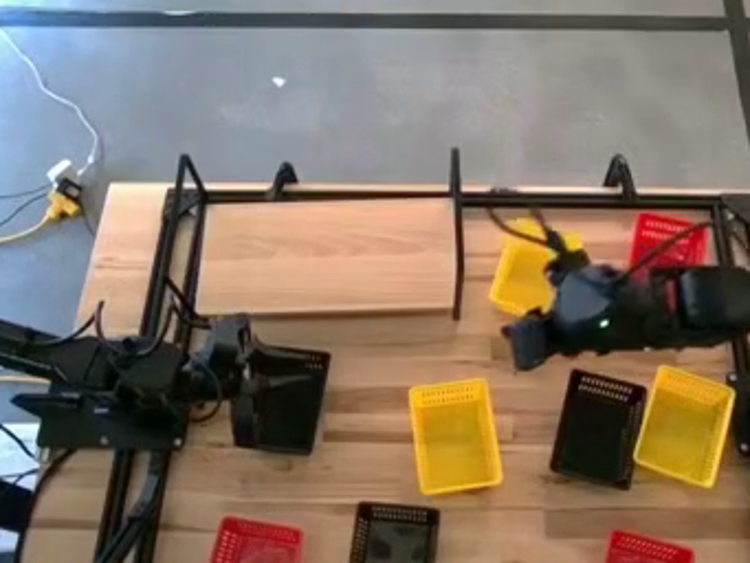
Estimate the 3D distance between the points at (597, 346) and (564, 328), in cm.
4.2
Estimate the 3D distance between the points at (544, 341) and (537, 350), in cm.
1.5
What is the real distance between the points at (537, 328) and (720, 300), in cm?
18.4
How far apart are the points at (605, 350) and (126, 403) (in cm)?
60.7
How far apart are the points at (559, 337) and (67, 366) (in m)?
0.588
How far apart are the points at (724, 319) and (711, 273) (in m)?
0.050
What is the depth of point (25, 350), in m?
0.841
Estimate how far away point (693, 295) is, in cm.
67.9
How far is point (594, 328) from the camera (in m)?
0.750
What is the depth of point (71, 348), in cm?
85.2
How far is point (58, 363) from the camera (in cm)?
84.4
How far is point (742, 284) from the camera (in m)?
0.676
